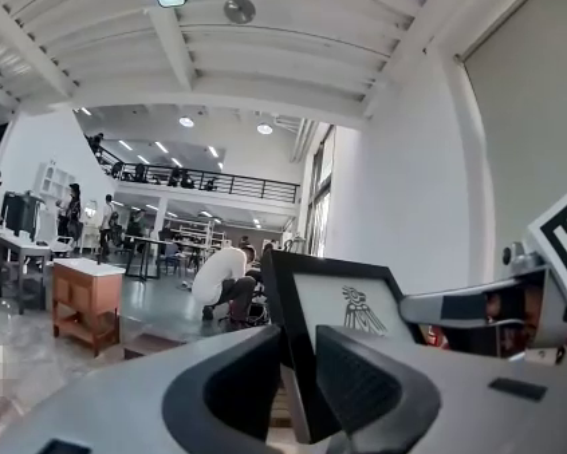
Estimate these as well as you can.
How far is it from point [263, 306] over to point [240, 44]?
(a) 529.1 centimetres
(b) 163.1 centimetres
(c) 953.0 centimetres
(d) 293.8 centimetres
d
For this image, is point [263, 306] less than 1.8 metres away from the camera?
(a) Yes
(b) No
b
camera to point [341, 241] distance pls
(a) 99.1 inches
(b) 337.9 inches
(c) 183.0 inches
a
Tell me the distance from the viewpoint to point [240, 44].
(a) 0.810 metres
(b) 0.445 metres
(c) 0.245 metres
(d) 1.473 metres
d
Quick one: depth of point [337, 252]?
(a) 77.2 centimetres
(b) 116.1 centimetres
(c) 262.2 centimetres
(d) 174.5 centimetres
c
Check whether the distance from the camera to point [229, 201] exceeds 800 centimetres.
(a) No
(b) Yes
a
